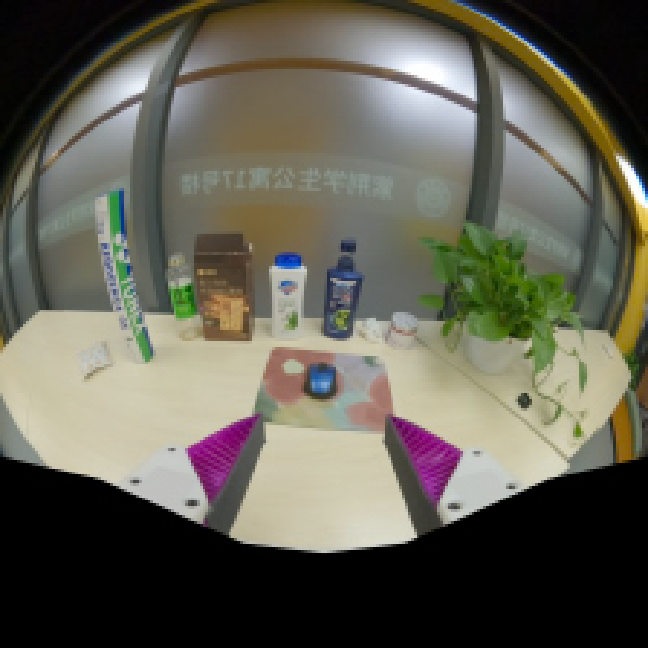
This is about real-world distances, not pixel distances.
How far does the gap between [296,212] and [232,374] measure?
441 mm

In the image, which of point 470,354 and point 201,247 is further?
point 470,354

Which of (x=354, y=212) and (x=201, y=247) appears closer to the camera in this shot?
(x=201, y=247)

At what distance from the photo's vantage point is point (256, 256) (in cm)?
69.0

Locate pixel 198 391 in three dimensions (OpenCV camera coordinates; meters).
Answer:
(-0.244, 0.133, 0.435)

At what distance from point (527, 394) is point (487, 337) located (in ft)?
0.951

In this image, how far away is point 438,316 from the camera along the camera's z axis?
85.5 centimetres

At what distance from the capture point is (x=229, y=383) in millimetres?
468

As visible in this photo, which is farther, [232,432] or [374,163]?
[374,163]

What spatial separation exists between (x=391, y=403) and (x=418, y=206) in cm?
53.6

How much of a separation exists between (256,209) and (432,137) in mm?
543

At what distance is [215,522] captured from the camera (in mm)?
60

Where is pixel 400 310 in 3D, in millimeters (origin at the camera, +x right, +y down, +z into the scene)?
(257, -41, 828)

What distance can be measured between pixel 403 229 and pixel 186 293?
0.599 m

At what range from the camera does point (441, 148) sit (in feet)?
1.744

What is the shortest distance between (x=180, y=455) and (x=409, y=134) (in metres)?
0.771

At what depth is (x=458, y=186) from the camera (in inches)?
23.51

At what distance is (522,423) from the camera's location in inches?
16.12

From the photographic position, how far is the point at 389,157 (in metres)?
0.555

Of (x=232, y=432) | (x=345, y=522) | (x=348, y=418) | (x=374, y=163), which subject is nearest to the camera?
(x=232, y=432)

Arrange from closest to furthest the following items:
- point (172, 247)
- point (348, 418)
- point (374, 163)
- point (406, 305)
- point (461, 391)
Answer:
point (348, 418) → point (461, 391) → point (374, 163) → point (172, 247) → point (406, 305)

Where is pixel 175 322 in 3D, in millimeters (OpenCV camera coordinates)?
(-416, -2, 618)

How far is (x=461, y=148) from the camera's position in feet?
1.722
